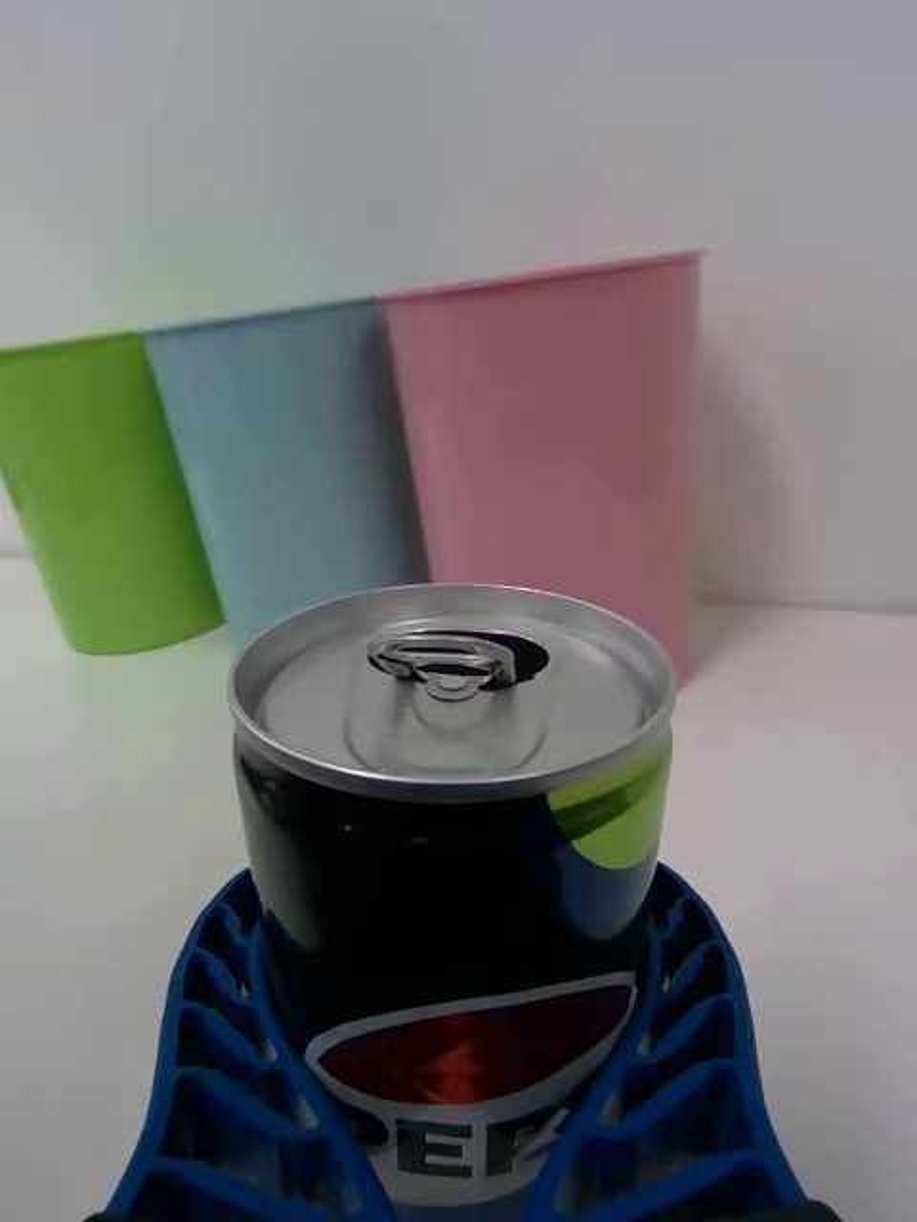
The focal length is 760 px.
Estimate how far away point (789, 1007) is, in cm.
23.7
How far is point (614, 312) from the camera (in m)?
0.316
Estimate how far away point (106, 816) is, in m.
0.379
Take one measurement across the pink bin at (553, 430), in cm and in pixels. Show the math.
Actual span ~ 14.1 cm
Edges: (413, 466), (692, 466)
Span in the image = 692 - 413 = 279 px
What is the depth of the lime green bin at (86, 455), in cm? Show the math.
Actual span ~ 21.9 cm
Edges: (54, 346), (142, 651)
Span in the image = sqrt((142 - 54)**2 + (651 - 346)**2) = 317 px
Depth = focal length * actual span / span in the image = 760 * 21.9 / 317 = 52.5 cm
